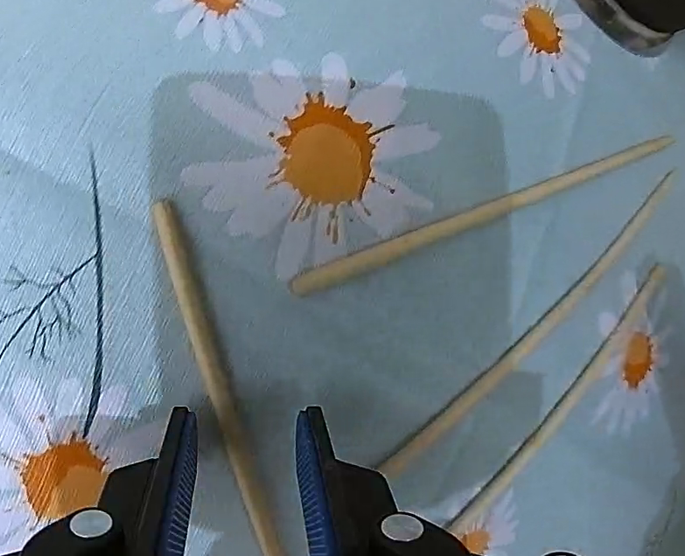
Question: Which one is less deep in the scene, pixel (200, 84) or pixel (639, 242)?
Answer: pixel (200, 84)

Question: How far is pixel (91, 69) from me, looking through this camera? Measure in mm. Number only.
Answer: 111

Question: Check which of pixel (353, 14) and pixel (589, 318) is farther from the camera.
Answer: pixel (589, 318)

